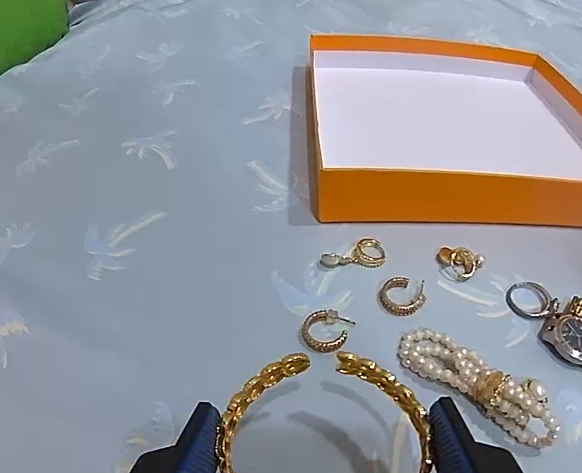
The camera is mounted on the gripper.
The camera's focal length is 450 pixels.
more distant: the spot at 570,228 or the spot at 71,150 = the spot at 71,150
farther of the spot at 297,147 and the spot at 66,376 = the spot at 297,147
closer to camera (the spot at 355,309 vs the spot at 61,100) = the spot at 355,309
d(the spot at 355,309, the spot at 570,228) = 14 cm
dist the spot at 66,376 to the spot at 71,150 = 19 cm
